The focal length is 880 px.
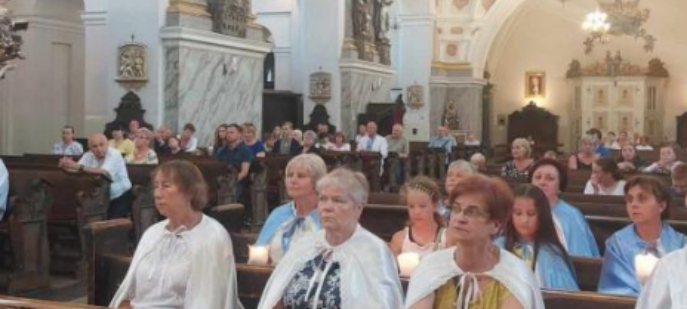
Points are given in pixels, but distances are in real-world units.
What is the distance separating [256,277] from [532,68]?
2799 cm

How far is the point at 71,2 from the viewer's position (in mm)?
18310

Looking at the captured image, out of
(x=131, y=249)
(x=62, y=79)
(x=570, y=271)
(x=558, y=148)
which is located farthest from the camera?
(x=558, y=148)

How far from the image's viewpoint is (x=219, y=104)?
15092 mm

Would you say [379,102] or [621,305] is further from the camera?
[379,102]

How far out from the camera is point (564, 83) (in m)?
30.9

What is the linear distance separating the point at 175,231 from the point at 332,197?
84cm

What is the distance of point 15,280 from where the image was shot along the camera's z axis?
6989 millimetres

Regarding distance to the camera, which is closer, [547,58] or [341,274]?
[341,274]

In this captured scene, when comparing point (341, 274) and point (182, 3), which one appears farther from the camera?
point (182, 3)

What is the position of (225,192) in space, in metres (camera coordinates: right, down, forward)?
(-1.29, 0.42, 9.82)

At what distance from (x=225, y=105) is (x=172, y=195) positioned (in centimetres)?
1154

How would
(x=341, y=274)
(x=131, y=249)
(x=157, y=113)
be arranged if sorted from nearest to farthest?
(x=341, y=274), (x=131, y=249), (x=157, y=113)

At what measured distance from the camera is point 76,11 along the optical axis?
18.5 m

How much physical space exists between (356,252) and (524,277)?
0.77m

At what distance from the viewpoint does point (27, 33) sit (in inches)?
703

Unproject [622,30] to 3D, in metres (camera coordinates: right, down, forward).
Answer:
(9.64, -4.30, 29.67)

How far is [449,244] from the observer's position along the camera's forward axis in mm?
3707

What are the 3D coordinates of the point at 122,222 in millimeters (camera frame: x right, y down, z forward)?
(-1171, 360, 4785)

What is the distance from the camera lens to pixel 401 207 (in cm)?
664

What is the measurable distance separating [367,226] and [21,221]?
106 inches

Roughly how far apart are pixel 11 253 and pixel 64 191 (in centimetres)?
133

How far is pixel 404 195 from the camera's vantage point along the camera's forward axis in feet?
16.9
